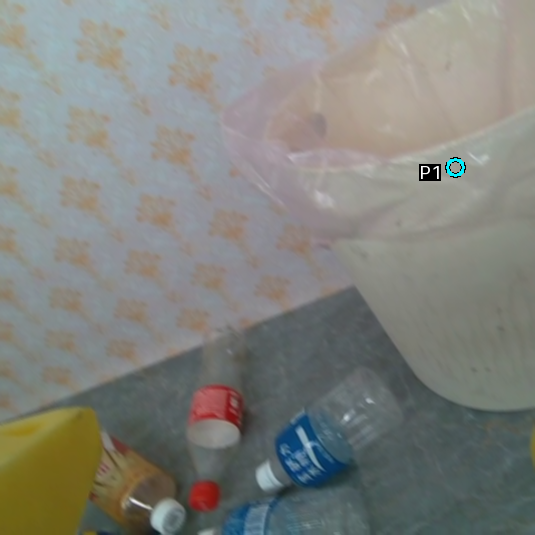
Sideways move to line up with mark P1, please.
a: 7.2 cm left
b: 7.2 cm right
b

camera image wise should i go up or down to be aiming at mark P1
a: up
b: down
a

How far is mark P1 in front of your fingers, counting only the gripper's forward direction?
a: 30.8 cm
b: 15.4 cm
b

